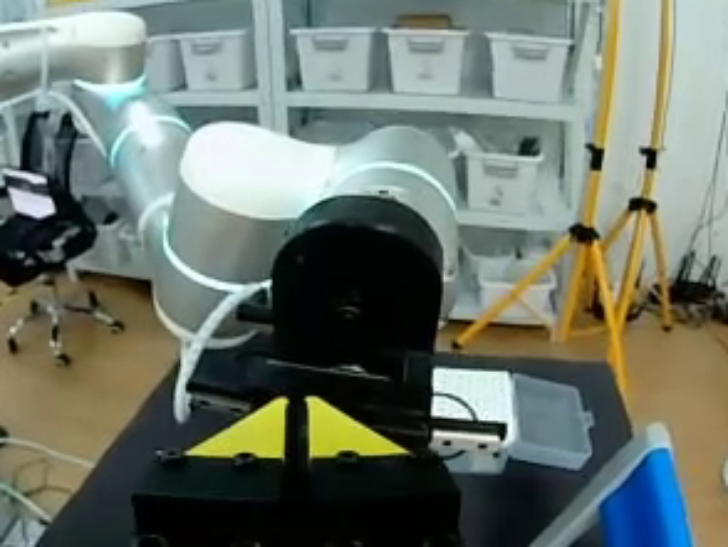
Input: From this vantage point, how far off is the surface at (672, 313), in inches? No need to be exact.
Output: 88 in
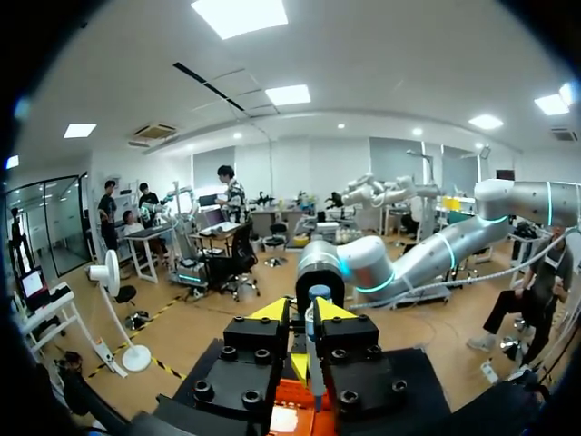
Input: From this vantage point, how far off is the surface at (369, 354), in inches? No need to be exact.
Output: 3 in
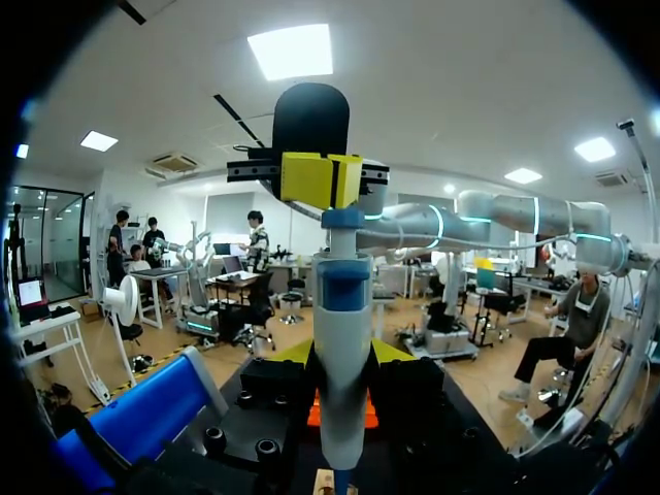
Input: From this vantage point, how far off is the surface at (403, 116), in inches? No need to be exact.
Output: 79 in
